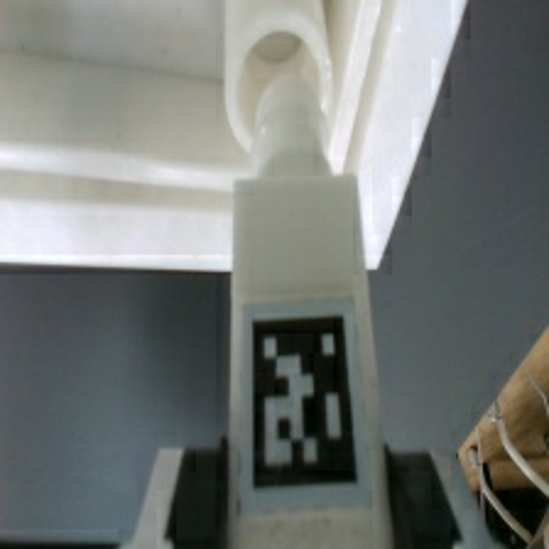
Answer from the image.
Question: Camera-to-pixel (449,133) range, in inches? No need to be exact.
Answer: 7in.

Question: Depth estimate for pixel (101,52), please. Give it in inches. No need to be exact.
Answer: 6in.

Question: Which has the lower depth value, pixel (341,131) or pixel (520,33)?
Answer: Pixel (341,131).

